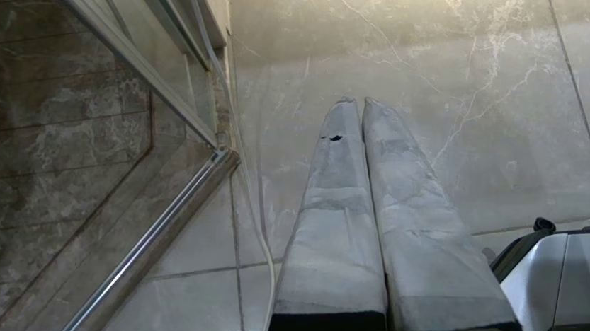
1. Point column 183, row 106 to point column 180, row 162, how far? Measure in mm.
189 millimetres
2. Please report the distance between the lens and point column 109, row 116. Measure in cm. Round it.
73 centimetres
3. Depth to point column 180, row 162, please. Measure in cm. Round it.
70 centimetres
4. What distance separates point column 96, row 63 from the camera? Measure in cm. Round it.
76 centimetres
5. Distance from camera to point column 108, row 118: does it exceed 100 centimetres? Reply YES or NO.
NO
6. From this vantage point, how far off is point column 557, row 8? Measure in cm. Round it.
77 centimetres
